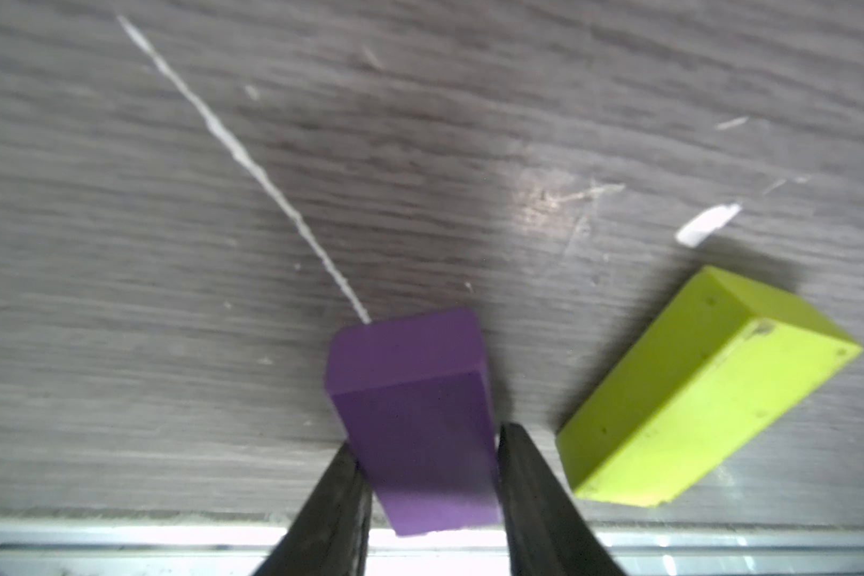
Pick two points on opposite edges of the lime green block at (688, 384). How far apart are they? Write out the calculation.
Actual size: about 3.4 cm
Edges: (646, 331), (739, 447)
Size in the image = sqrt((739 - 646)^2 + (447 - 331)^2) = 149 px
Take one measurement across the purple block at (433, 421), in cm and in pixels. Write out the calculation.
Actual size: about 2.9 cm
Edges: (347, 433), (492, 413)
Size in the image = sqrt((492 - 347)^2 + (433 - 413)^2) = 146 px
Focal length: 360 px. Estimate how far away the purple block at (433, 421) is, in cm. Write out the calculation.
Distance = focal length * actual size / size in the image = 360 * 2.9 / 146 = 7.2 cm
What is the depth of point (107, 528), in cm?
10.5
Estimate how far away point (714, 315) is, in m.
0.067
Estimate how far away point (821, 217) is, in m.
0.069
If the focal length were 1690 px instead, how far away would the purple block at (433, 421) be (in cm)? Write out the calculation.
Distance = focal length * actual size / size in the image = 1690 * 2.9 / 146 = 33.6 cm
